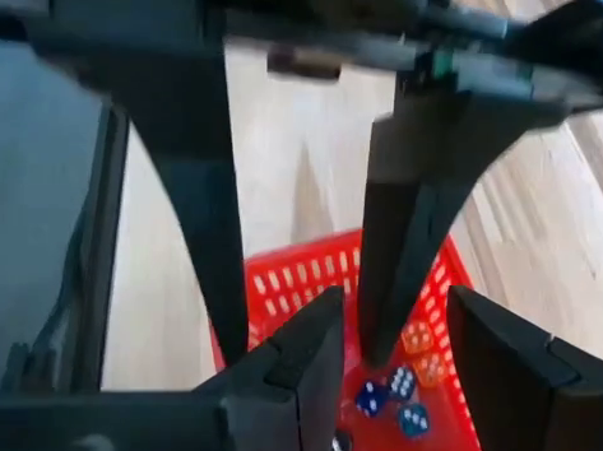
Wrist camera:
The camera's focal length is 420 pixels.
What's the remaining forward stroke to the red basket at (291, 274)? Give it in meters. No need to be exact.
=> 0.09 m
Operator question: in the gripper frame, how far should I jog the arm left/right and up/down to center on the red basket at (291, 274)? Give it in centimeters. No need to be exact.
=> Left: 5 cm and down: 4 cm
